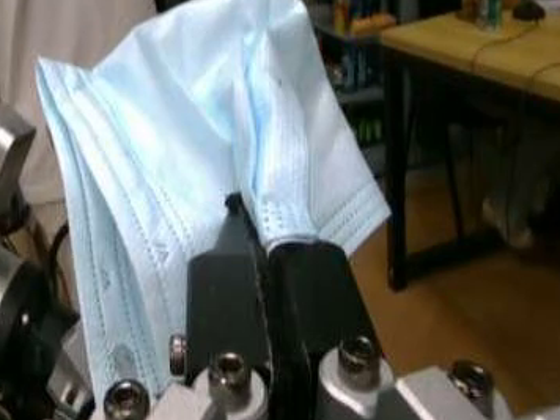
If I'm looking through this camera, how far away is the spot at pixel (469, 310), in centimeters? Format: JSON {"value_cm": 189.4}
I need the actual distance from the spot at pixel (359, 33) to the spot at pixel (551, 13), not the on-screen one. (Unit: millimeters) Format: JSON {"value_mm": 1091}
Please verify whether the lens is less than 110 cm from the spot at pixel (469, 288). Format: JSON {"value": false}
